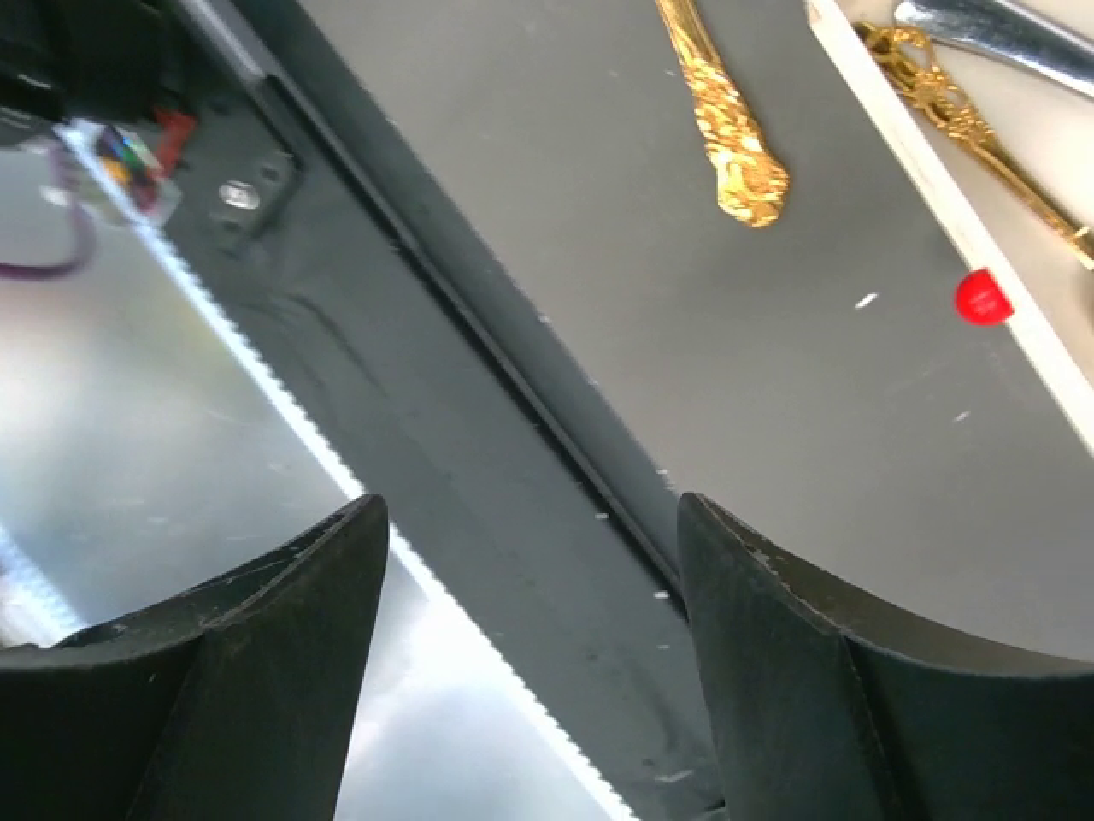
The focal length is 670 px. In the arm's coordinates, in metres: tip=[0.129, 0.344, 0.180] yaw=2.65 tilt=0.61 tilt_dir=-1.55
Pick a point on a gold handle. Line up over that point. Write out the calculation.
Gold handle: at (920, 81)
Spot straight below the gripper: (660, 337)
Gap right in the picture ≈ 0.085 m
Gap up in the picture ≈ 0.101 m
Picture right, in the arm's axes = (cos(yaw), sin(yaw)) = (cos(2.65), sin(2.65)) = (-0.882, 0.472)
Picture up, in the arm's axes = (-sin(yaw), cos(yaw)) = (-0.472, -0.882)
Move = gap right × picture right + gap up × picture up = 0.085 × (-0.882, 0.472) + 0.101 × (-0.472, -0.882) = (-0.123, -0.049) m
New position = tip + move = (0.129, 0.344) + (-0.123, -0.049) = (0.006, 0.295) m
Distance to move = √((-0.123)² + (-0.049)²) = 0.132 m
Lined up to begin with (within 0.02 m)? 0.132 ≥ 0.02, so no
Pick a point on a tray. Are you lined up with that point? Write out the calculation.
Tray: at (1043, 120)
Spot straight below the gripper: (660, 337)
Gap right in the picture ≈ 0.127 m
Gap up in the picture ≈ 0.089 m
Picture right, in the arm's axes = (cos(yaw), sin(yaw)) = (cos(2.65), sin(2.65)) = (-0.882, 0.472)
Picture up, in the arm's axes = (-sin(yaw), cos(yaw)) = (-0.472, -0.882)
Move = gap right × picture right + gap up × picture up = 0.127 × (-0.882, 0.472) + 0.089 × (-0.472, -0.882) = (-0.154, -0.019) m
New position = tip + move = (0.129, 0.344) + (-0.154, -0.019) = (-0.025, 0.325) m
Distance to move = √((-0.154)² + (-0.019)²) = 0.155 m
Lined up (within 0.02 m)? 0.155 ≥ 0.02, so no
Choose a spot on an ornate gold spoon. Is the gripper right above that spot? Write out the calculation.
Ornate gold spoon: at (754, 183)
Spot straight below the gripper: (660, 337)
Gap right in the picture ≈ 0.034 m
Gap up in the picture ≈ 0.067 m
Picture right, in the arm's axes = (cos(yaw), sin(yaw)) = (cos(2.65), sin(2.65)) = (-0.882, 0.472)
Picture up, in the arm's axes = (-sin(yaw), cos(yaw)) = (-0.472, -0.882)
Move = gap right × picture right + gap up × picture up = 0.034 × (-0.882, 0.472) + 0.067 × (-0.472, -0.882) = (-0.062, -0.043) m
New position = tip + move = (0.129, 0.344) + (-0.062, -0.043) = (0.067, 0.301) m
Distance to move = √((-0.062)² + (-0.043)²) = 0.075 m
Lined up (within 0.02 m)? 0.075 ≥ 0.02, so no
